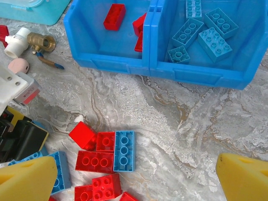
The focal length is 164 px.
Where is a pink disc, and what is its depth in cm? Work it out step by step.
Position in the image: (19, 66)
Endpoints: (8, 65), (29, 65)
Apparent size = 29 − 8 = 21 px
Physical size ≈ 4.9 cm
Depth = focal length × physical size ÷ apparent size = 164 × 4.9 ÷ 21 = 38.3 cm
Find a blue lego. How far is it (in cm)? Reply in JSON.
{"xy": [124, 151], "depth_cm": 26.9}
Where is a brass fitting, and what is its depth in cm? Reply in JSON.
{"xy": [42, 42], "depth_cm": 37.7}
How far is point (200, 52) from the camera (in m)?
0.324
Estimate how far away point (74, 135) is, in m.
0.279
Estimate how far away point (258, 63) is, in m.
0.216
